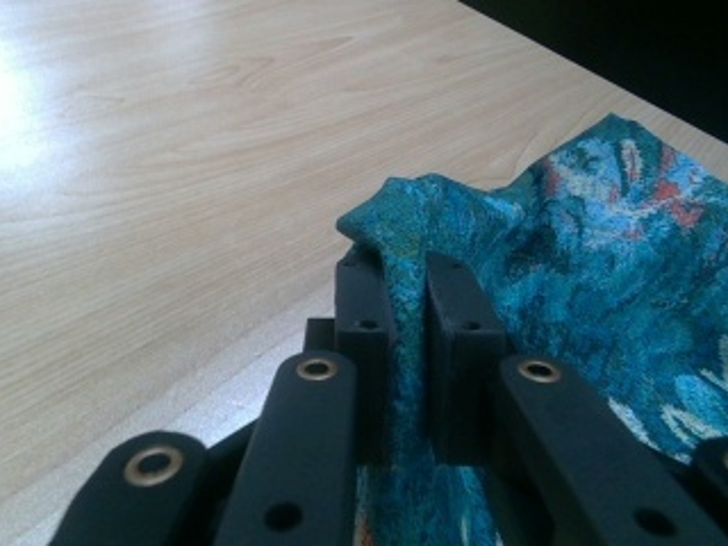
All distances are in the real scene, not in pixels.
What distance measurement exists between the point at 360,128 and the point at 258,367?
0.521 feet

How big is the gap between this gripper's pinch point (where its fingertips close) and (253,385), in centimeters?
7.2

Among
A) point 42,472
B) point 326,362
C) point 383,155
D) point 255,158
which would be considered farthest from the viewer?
point 383,155

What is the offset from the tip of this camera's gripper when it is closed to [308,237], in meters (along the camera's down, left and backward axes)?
(-0.021, 0.031, -0.097)

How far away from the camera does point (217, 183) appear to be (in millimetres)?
221

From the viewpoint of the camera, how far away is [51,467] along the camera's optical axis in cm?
13.3

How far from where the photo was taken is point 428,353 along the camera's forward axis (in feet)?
0.29

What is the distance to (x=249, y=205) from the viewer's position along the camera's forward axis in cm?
21.5

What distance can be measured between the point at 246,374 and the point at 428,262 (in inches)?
3.38

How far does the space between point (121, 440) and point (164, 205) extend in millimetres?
101

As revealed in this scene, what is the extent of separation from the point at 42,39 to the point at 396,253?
280 millimetres

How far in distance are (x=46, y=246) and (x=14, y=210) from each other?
24 millimetres

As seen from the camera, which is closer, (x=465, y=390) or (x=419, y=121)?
(x=465, y=390)

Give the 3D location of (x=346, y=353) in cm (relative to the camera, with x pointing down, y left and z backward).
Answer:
(1.3, 0.3, -7.9)

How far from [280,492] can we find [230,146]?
21.5 centimetres

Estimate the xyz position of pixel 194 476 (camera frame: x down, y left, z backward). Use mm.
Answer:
(23, 19, -55)

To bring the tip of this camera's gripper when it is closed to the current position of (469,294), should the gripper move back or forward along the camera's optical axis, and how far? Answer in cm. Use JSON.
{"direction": "back", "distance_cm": 2.3}

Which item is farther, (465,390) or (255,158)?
(255,158)

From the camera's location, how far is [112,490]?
5.3 cm

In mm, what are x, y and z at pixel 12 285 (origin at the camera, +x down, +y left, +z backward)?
(4, 122, -166)

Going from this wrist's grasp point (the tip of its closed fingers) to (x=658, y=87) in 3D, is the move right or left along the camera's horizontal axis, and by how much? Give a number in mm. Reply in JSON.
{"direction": "right", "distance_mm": 255}

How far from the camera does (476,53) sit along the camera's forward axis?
14.60 inches

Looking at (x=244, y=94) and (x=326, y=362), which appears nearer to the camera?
(x=326, y=362)

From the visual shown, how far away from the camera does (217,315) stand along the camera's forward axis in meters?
0.18

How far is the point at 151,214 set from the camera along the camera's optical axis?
0.20 m

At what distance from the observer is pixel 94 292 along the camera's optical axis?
17.1 centimetres

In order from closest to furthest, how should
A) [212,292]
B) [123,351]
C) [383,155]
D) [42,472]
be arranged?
[42,472]
[123,351]
[212,292]
[383,155]
